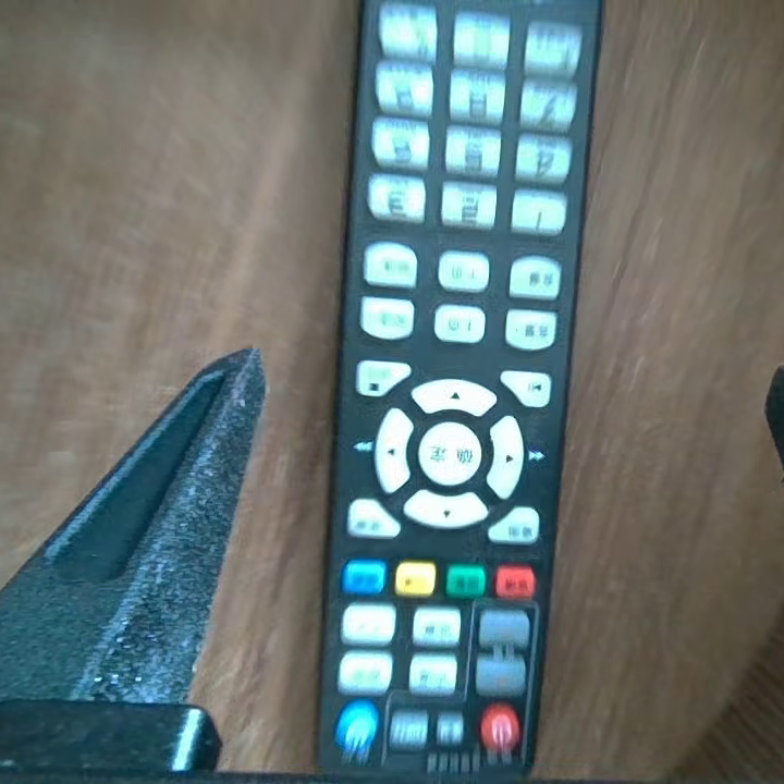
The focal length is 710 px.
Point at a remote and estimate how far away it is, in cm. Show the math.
Pixel: (453, 437)
Endpoints: (338, 378), (565, 393)
Apparent span = √((565 − 338)² + (393 − 378)²) = 227 px
True span ≈ 4.7 cm
Distance = focal length × true span ÷ apparent span = 710 × 4.7 ÷ 227 = 14.7 cm
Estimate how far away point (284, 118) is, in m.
0.16
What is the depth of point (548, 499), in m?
0.15
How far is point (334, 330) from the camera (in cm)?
16.0
